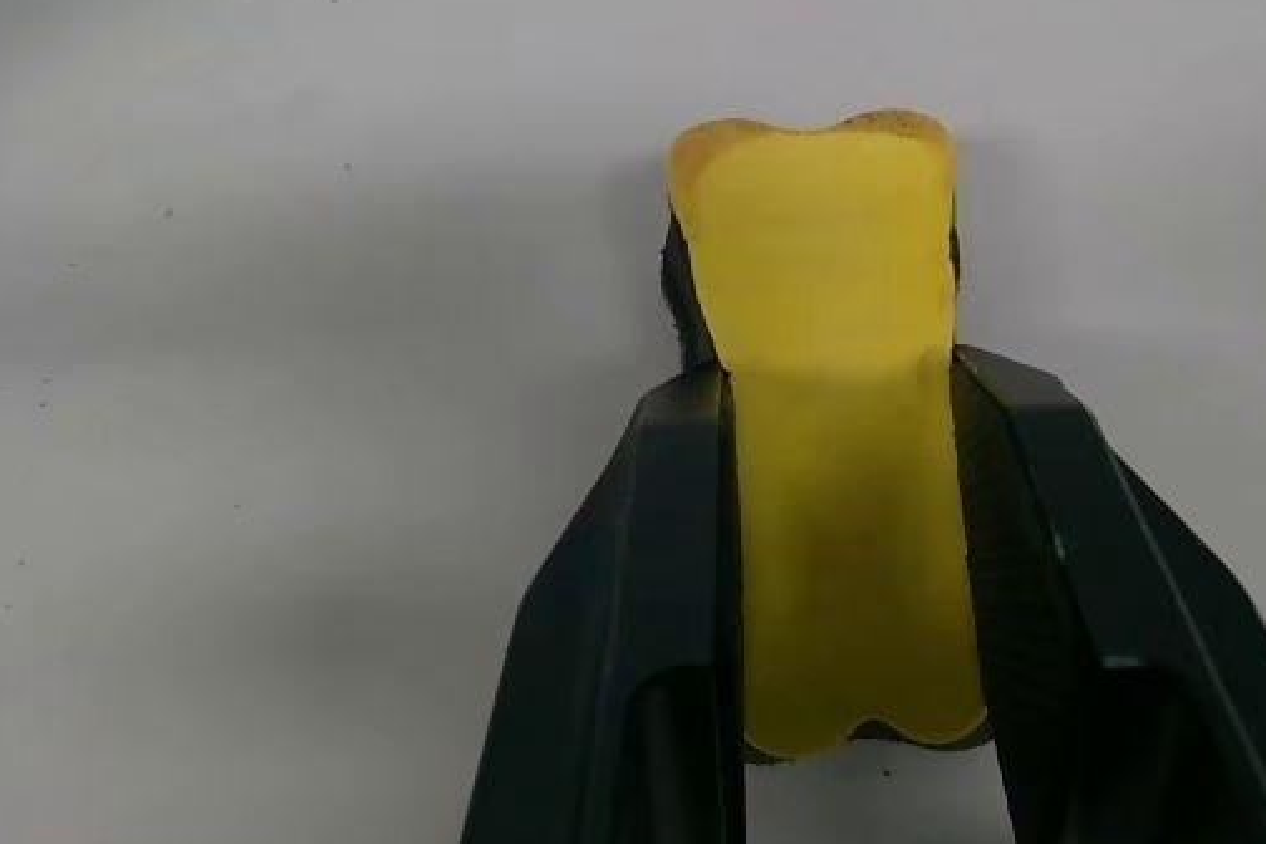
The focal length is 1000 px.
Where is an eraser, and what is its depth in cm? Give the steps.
Location: (825, 430)
Opposite edges: (806, 128), (842, 742)
Size in the image = √((842 - 806)² + (742 - 128)²) = 615 px
True size ≈ 5.9 cm
Distance = focal length · true size / size in the image = 1000 · 5.9 / 615 = 9.6 cm
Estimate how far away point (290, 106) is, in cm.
13.0
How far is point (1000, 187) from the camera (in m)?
0.12
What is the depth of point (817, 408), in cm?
9.4
